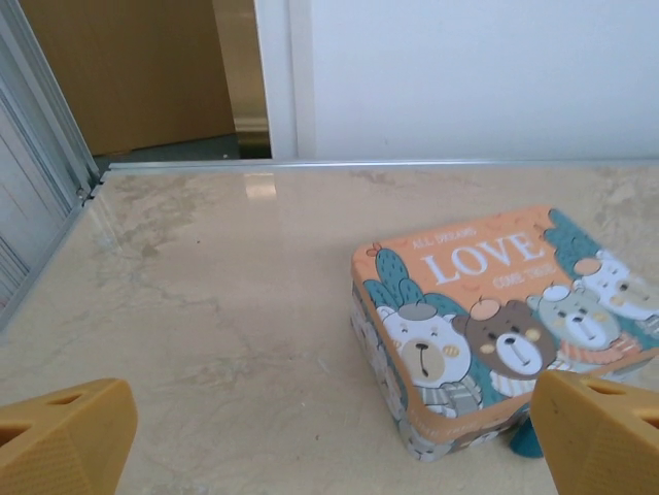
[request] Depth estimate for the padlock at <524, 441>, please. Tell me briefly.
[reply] Looking through the camera, the padlock at <524, 441> is about 0.24m away.
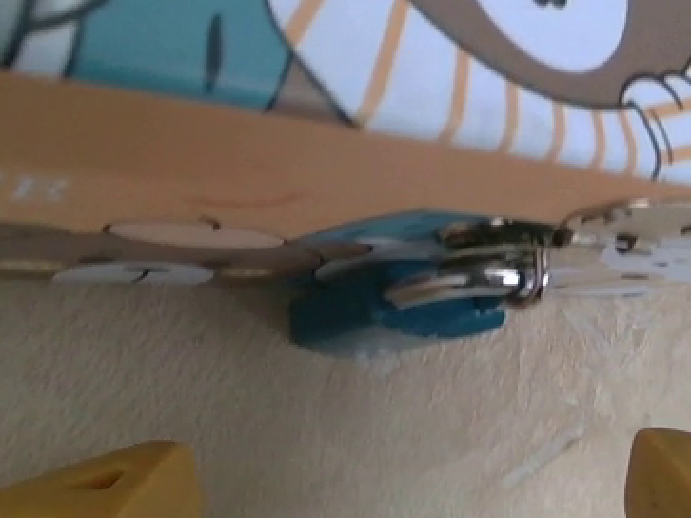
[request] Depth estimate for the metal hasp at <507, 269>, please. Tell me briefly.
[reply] Looking through the camera, the metal hasp at <507, 269> is about 0.08m away.
